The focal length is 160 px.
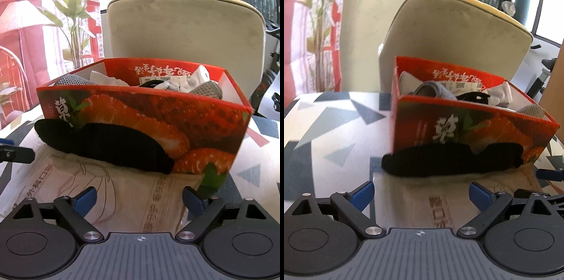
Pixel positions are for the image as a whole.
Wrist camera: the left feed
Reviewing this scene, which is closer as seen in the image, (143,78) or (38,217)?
(38,217)

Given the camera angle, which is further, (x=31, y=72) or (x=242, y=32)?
(x=31, y=72)

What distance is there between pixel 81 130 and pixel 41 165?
10.8 cm

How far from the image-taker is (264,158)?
0.817ft

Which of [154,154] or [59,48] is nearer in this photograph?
[154,154]

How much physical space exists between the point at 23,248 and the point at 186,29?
0.417 m

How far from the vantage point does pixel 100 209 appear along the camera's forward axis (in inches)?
6.25

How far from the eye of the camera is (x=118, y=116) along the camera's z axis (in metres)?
0.191

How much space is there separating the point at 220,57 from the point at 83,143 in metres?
0.362

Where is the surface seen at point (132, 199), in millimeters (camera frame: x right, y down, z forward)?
(-8, 63, 166)

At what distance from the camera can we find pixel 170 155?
0.640 ft

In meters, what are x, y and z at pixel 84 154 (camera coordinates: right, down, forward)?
(-0.085, 0.021, 0.235)

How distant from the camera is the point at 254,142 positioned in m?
0.290

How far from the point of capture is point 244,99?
0.156m

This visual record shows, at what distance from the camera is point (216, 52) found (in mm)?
317

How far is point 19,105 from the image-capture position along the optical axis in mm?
453

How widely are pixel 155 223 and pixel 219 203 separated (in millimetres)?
83
